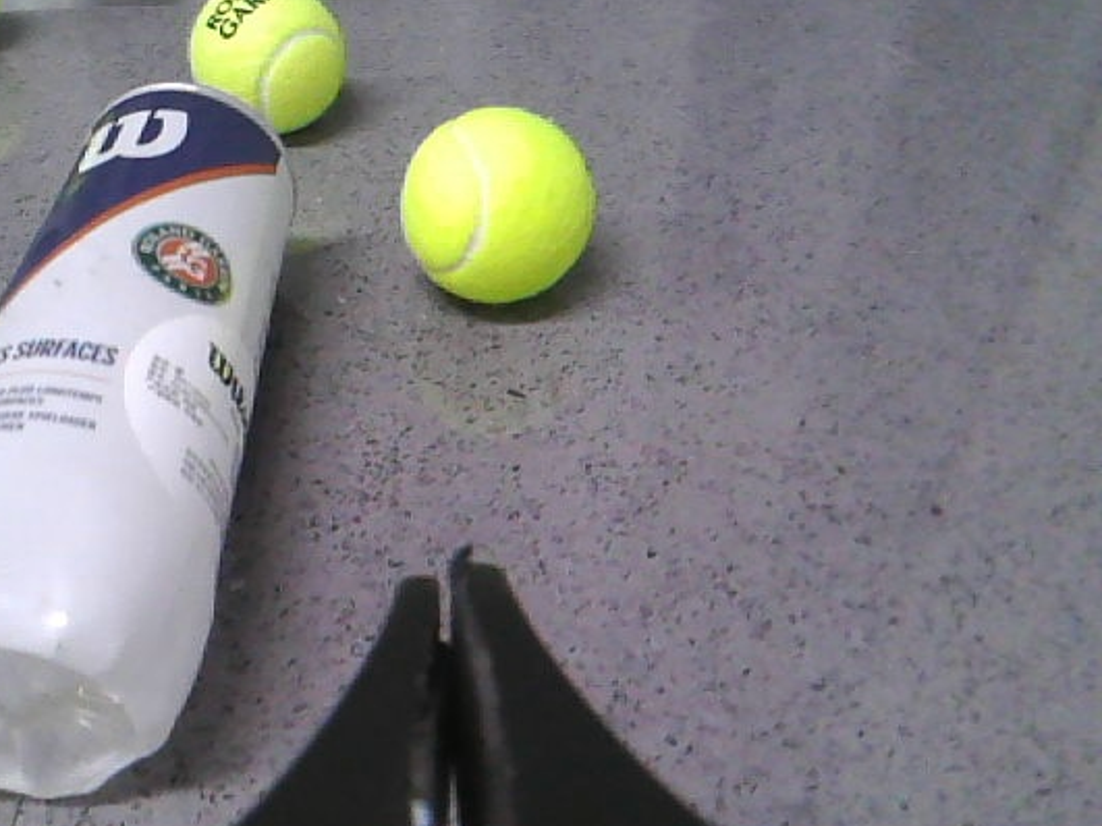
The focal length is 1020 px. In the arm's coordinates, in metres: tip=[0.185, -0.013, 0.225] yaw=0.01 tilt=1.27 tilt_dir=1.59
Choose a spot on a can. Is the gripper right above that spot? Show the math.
Can: at (21, 619)
Going straight down, the gripper lands: below the image
Error right in the image: about -0.081 m
Error up in the image: about 0.051 m
Image right, in the arm's axes = (cos(yaw), sin(yaw)) = (cos(0.01), sin(0.01)) = (1.000, 0.010)
Image up, in the arm's axes = (-sin(yaw), cos(yaw)) = (-0.010, 1.000)
Move = error right * image right + error up * image up = -0.081 * (1.000, 0.010) + 0.051 * (-0.010, 1.000) = (-0.082, 0.050) m
New position = tip + move = (0.185, -0.013) + (-0.082, 0.050) = (0.103, 0.037) m
Distance to move = sqrt((-0.082)^2 + 0.050^2) = 0.096 m
Lined up (within 0.02 m)? 0.096 >= 0.02, so no
